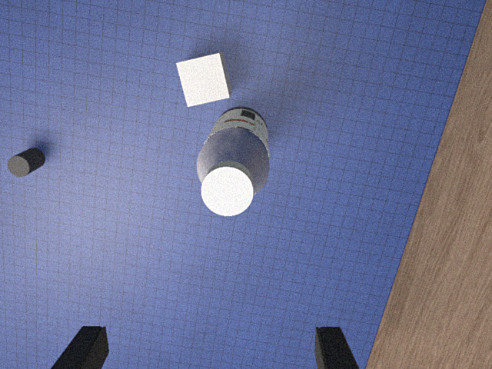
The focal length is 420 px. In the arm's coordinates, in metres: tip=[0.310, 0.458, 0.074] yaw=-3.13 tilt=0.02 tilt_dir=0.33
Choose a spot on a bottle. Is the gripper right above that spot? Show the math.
Bottle: pixel (234, 161)
Spot straight below the gripper: (235, 199)
Gap right in the image ≈ -0.001 m
Gap up in the image ≈ 0.018 m
Image right, in the arm's axes = (cos(yaw), sin(yaw)) = (cos(-3.13), sin(-3.13)) = (-1.000, -0.012)
Image up, in the arm's axes = (-sin(yaw), cos(yaw)) = (0.012, -1.000)
Move = gap right × image right + gap up × image up = -0.001 × (-1.000, -0.012) + 0.018 × (0.012, -1.000) = (0.001, -0.018) m
New position = tip + move = (0.310, 0.458) + (0.001, -0.018) = (0.311, 0.440) m
Length of the move = √(0.001² + (-0.018)²) = 0.018 m
Lined up (within 0.02 m)? 0.018 < 0.02, so yes
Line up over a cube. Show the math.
Cube: pixel (204, 79)
Spot straight below the gripper: (235, 199)
Gap right in the image ≈ -0.031 m
Gap up in the image ≈ 0.056 m
Image right, in the arm's axes = (cos(yaw), sin(yaw)) = (cos(-3.13), sin(-3.13)) = (-1.000, -0.012)
Image up, in the arm's axes = (-sin(yaw), cos(yaw)) = (0.012, -1.000)
Move = gap right × image right + gap up × image up = -0.031 × (-1.000, -0.012) + 0.056 × (0.012, -1.000) = (0.032, -0.056) m
New position = tip + move = (0.310, 0.458) + (0.032, -0.056) = (0.342, 0.402) m
Length of the move = √(0.032² + (-0.056)²) = 0.064 m
Lined up already (within 0.02 m)? 0.064 ≥ 0.02, so no
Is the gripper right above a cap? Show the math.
Cap: pixel (26, 162)
Spot straight below the gripper: (235, 199)
Gap right in the image ≈ -0.196 m
Gap up in the image ≈ -0.015 m (as if seen from straight overhead; perspective puts the point's pixel above the landing spot)
Image right, in the arm's axes = (cos(yaw), sin(yaw)) = (cos(-3.13), sin(-3.13)) = (-1.000, -0.012)
Image up, in the arm's axes = (-sin(yaw), cos(yaw)) = (0.012, -1.000)
Move = gap right × image right + gap up × image up = -0.196 × (-1.000, -0.012) + (-0.015) × (0.012, -1.000) = (0.196, 0.017) m
New position = tip + move = (0.310, 0.458) + (0.196, 0.017) = (0.506, 0.475) m
Length of the move = √(0.196² + 0.017²) = 0.197 m
Lined up (within 0.02 m)? 0.197 ≥ 0.02, so no
